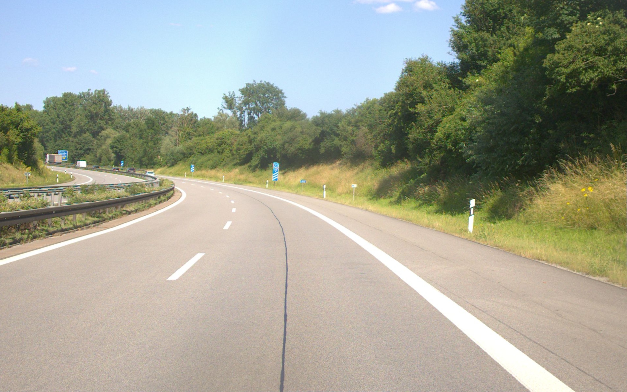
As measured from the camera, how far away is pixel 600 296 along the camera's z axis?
14528 millimetres

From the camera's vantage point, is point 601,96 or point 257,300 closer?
point 257,300

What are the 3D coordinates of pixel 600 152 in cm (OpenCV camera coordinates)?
(1030, -139, 3982)

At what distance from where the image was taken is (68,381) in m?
8.50

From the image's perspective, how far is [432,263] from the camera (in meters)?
19.7

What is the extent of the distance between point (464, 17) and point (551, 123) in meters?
20.2

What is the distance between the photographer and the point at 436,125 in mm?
59785

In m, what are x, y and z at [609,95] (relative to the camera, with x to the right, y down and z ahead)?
(11.03, -3.53, 41.42)

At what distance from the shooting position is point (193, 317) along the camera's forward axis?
12317 mm

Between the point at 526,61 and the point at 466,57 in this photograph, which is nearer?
the point at 526,61

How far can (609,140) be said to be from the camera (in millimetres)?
39561

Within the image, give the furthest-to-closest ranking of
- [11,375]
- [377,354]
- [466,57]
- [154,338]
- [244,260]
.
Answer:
[466,57] > [244,260] > [154,338] > [377,354] > [11,375]

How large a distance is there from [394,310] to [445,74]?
53.3 meters

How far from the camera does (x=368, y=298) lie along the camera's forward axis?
1431 centimetres

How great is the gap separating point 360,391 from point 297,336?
2.83m

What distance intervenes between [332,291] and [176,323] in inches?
145

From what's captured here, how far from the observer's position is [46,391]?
8.10m

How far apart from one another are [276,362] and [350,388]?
4.53 feet

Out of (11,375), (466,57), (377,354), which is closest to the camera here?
(11,375)

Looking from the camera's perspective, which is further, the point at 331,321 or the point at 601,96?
the point at 601,96

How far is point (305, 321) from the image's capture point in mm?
11978

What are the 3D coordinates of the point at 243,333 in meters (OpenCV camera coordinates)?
(-0.67, 1.39, 11.09)

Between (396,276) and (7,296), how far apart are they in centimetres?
592
